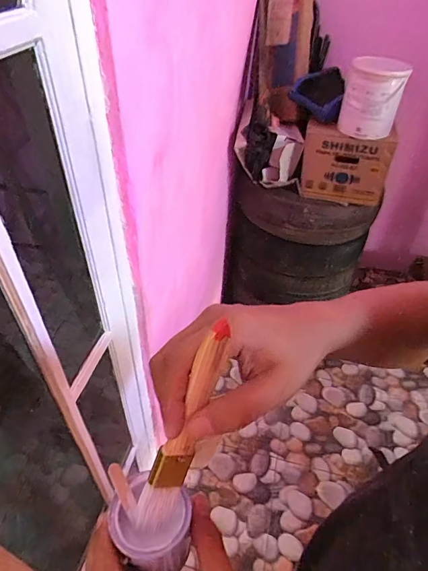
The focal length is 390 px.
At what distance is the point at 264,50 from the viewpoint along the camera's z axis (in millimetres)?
1446

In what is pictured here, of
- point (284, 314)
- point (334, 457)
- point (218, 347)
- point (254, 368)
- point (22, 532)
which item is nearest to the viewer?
point (218, 347)

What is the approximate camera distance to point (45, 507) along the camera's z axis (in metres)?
1.322

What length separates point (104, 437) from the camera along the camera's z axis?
4.624ft

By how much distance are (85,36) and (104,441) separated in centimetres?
130.6

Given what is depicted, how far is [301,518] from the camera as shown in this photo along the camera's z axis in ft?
4.340

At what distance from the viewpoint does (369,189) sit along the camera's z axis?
136.8 centimetres

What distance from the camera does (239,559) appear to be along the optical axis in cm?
122.9

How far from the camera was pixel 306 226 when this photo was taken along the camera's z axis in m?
1.465

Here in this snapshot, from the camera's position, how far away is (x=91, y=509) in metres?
1.369

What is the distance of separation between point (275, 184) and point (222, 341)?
1320 millimetres

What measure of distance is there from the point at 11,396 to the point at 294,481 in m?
1.128

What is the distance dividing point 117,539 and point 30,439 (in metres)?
1.410

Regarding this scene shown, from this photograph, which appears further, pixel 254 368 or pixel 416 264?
pixel 416 264

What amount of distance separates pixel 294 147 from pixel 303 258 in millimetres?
464

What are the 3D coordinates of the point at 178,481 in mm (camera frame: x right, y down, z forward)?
(-24, 132, 260)

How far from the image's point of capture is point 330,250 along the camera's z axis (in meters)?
1.573

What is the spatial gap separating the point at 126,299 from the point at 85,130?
35.9cm

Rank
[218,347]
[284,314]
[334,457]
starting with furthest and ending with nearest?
[334,457] → [284,314] → [218,347]

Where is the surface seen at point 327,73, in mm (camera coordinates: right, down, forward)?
(390, -728, 1327)

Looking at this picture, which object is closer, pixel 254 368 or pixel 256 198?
pixel 254 368

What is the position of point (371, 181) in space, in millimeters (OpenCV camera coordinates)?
(550, -364, 1350)
